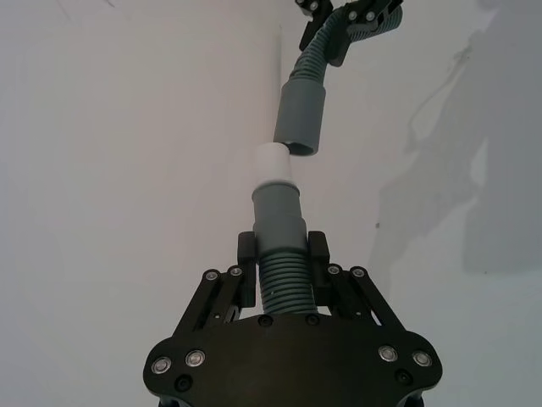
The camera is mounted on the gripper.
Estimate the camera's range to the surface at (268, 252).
Around 144 mm.
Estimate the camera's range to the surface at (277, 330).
Around 95 mm.
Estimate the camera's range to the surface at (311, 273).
Around 141 mm.
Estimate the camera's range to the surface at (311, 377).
Around 81 mm.
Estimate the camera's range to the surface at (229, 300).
Around 125 mm.
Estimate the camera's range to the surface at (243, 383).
Around 80 mm.
